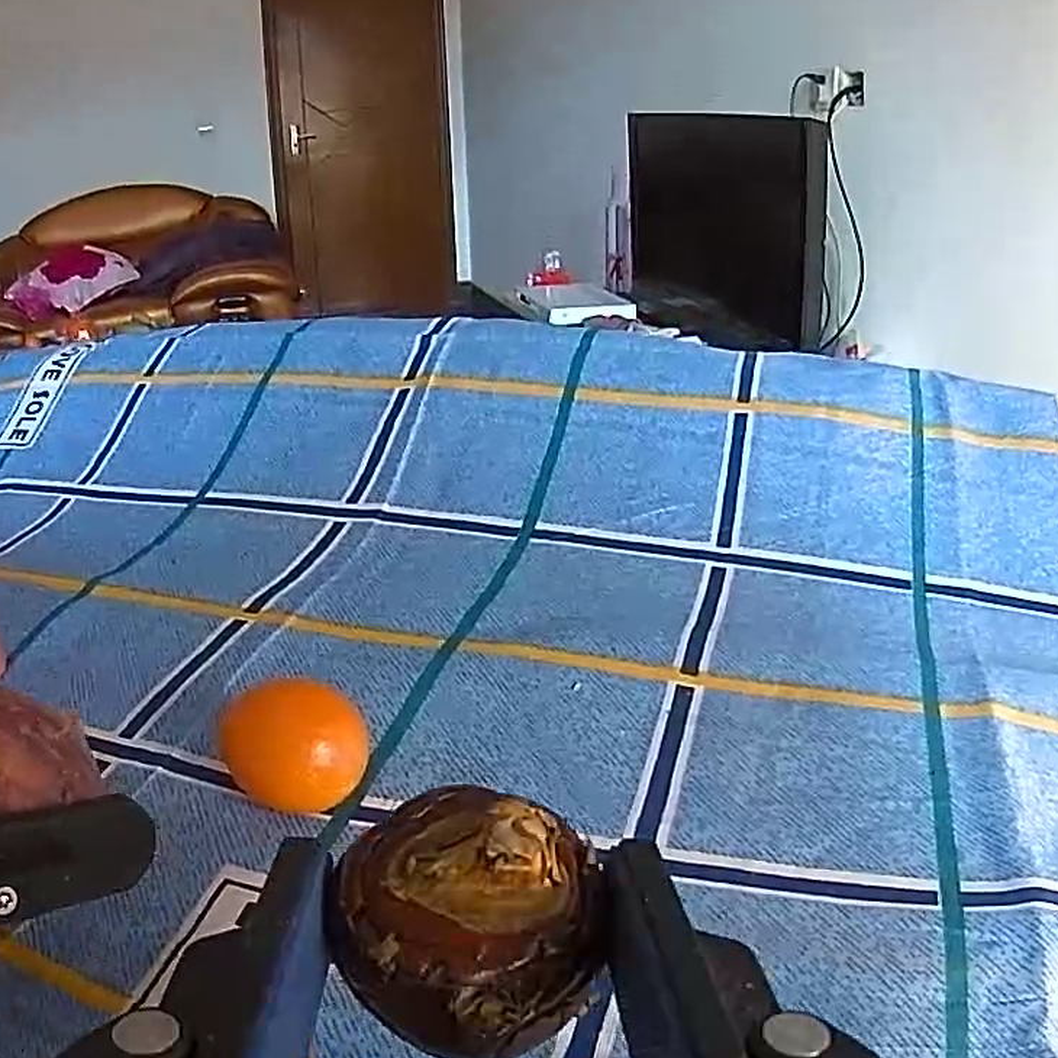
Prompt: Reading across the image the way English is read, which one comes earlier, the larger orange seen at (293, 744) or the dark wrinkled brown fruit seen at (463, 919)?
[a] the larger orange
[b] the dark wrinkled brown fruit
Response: [a]

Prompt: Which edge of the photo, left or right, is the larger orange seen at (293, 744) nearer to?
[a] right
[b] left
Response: [b]

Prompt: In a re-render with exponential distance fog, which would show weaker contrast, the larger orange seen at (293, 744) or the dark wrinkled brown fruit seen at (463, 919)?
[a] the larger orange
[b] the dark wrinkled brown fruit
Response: [a]

